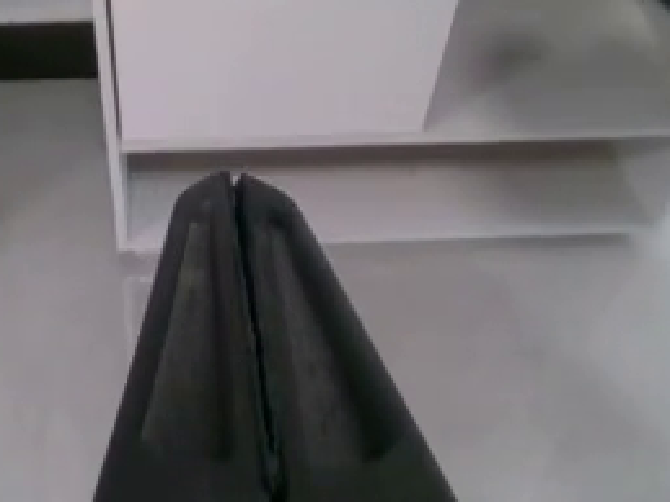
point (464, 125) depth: 32.2 in.
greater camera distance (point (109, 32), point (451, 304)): Point (451, 304).
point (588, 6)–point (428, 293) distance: 13.2 in.
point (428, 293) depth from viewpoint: 35.5 in.
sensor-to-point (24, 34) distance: 38.3 in.
